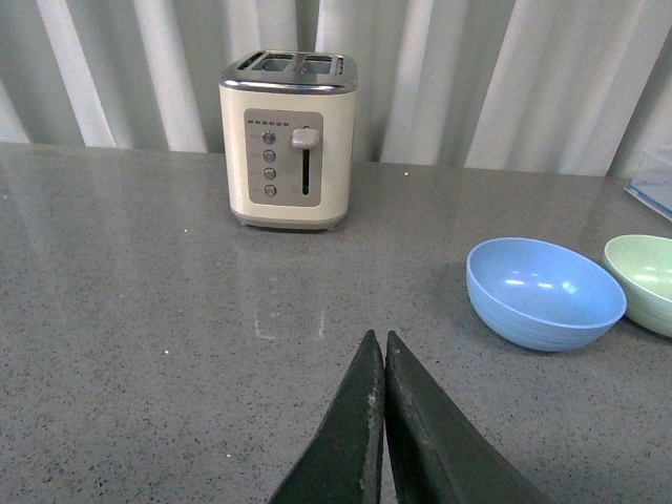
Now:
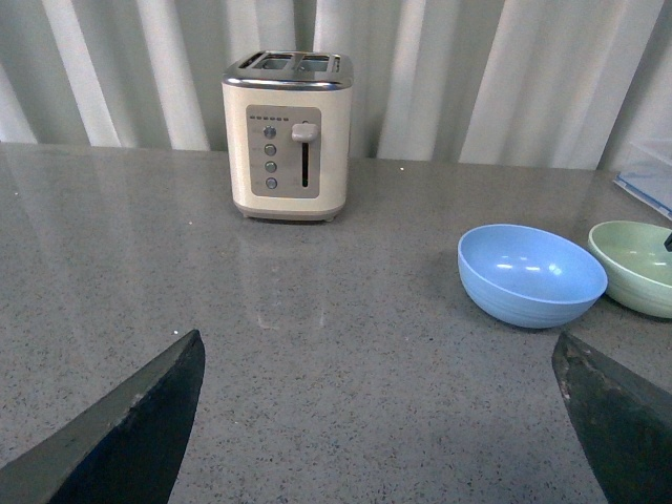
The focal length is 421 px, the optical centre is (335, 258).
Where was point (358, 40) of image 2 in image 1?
[362, 40]
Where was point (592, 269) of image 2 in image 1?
[609, 288]
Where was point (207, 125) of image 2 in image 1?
[205, 126]
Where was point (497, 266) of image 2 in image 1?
[506, 282]
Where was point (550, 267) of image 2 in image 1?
[564, 284]
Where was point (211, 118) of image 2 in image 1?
[209, 119]
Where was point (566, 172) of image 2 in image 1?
[575, 179]
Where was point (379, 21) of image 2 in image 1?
[384, 21]
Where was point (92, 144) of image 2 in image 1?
[87, 144]
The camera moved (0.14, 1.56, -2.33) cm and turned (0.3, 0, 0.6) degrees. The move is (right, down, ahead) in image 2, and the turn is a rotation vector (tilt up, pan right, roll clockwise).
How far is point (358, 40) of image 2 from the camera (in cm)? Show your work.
Same point in image 1: (362, 40)
Lens distortion: small
With the camera's turn undone = (362, 40) rotated by (-0.3, 0, -0.6) degrees = (360, 43)
Disparity in y = 43 - 40 = 3 px, too small to triangulate
Estimated depth ~ 68.1 cm
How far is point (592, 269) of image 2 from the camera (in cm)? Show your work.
Same point in image 1: (609, 288)
Lens distortion: small
With the camera's turn undone = (609, 288) rotated by (-0.3, 0, -0.6) degrees = (609, 287)
Disparity in y = 287 - 269 = 18 px
Pixels from centre = 287 - 258 = 29 px
Depth = (focal length * move down - pixels from centre * move ahead) / disparity = (421 * 1.56 - 29 * (-2.33)) / 18 = (656.76 - (-67.57)) / 18 = 724.33 / 18 = 40.2 cm
